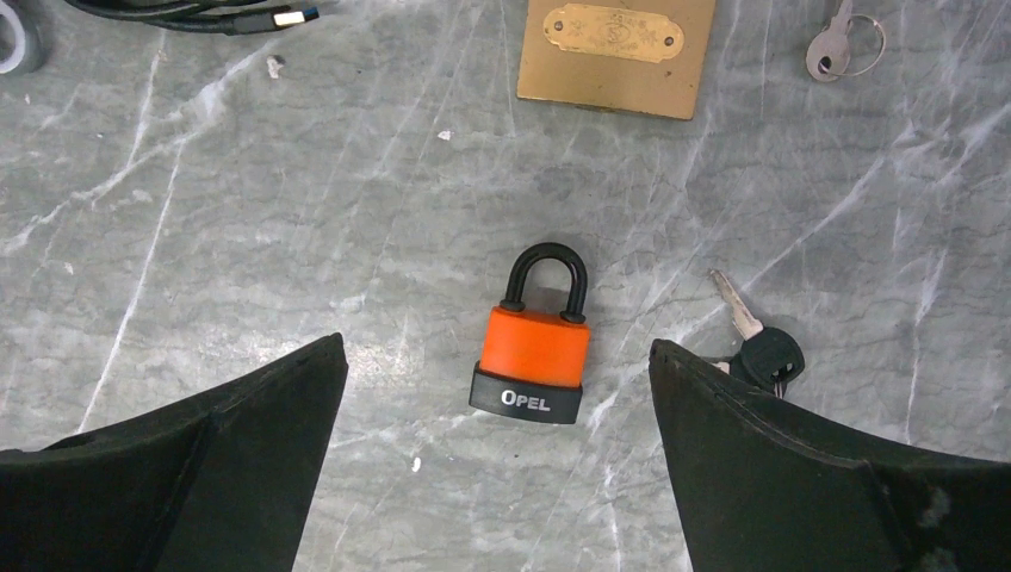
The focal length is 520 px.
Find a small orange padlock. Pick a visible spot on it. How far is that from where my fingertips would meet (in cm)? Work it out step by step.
Where the fingertips would meet: pixel (494, 348), depth: about 14.9 cm
Small orange padlock: pixel (528, 370), depth: about 20.9 cm
Ahead = object depth - fingertip depth = 20.9 - 14.9 = 6.0 cm
Right of the fingertips: about 1.1 cm
Down from the fingertips: about 1.6 cm
Distance = sqrt(ahead^2 + right^2 + down^2) = sqrt(6.0^2 + 1.1^2 + 1.6^2) = 6.3 cm
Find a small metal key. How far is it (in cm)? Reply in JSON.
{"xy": [767, 364], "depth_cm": 21.3}
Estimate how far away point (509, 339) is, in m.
0.209
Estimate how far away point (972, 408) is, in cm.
22.0
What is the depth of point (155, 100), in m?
0.221
